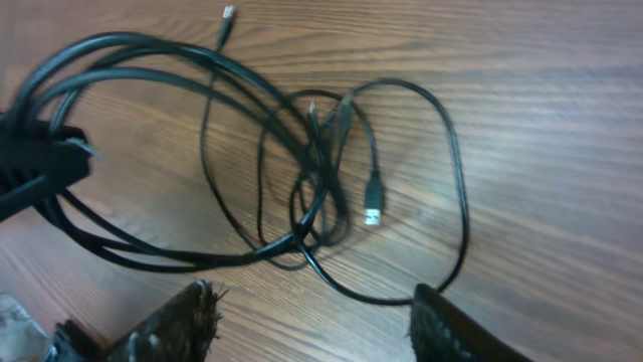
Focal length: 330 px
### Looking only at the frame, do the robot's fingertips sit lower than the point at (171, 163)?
yes

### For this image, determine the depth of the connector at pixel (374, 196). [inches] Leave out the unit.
11.3

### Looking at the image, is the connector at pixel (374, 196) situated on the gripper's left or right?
right

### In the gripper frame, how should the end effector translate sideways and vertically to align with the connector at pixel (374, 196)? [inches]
1.9 right, 2.4 down

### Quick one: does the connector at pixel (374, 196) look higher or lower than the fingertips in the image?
higher

